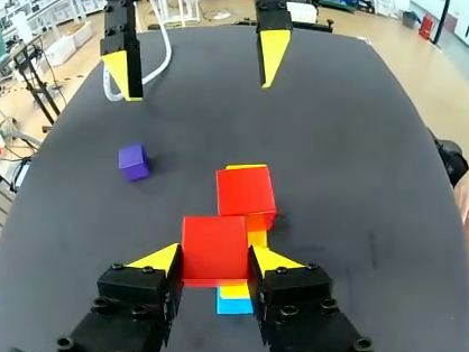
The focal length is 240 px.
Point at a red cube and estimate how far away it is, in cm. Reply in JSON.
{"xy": [245, 192], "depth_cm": 12.7}
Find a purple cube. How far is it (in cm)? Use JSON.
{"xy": [132, 160], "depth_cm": 25.8}
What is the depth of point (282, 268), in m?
0.078
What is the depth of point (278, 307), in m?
0.065
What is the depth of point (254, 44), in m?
0.467
